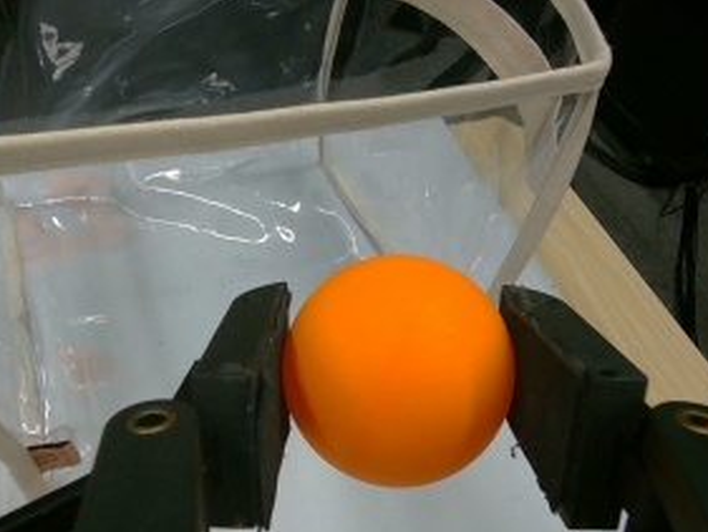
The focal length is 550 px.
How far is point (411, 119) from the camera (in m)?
0.16
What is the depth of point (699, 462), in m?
0.06
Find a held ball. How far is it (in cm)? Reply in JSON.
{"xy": [396, 371], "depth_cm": 8.5}
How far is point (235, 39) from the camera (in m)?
0.32
